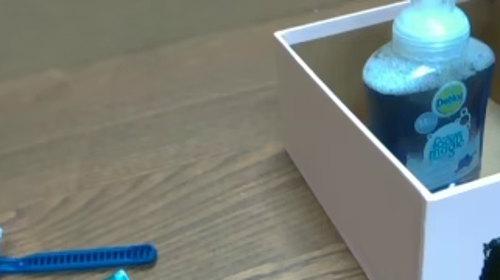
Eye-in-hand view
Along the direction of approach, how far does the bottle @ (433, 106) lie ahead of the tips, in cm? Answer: 18 cm ahead.
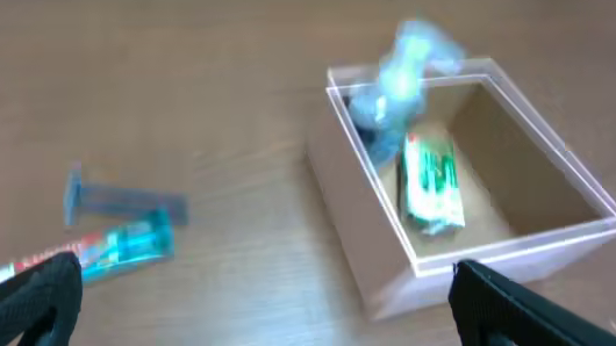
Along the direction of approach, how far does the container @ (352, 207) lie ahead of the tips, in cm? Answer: 20 cm ahead.
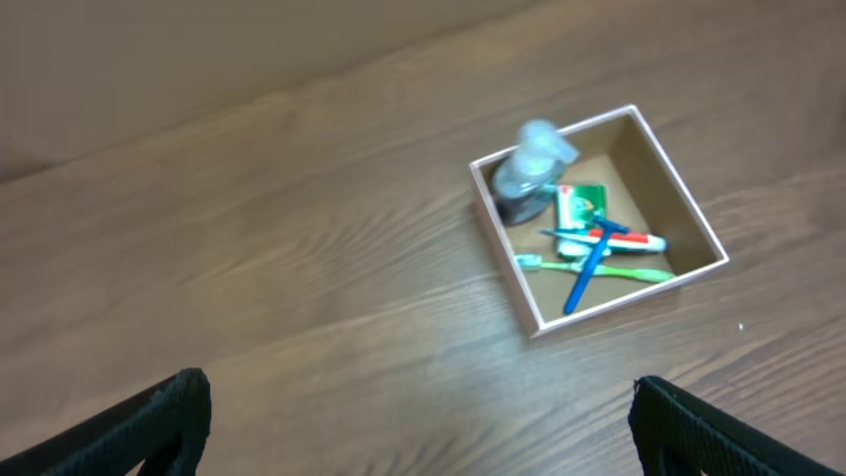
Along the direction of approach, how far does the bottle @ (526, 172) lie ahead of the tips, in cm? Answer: 34 cm ahead.
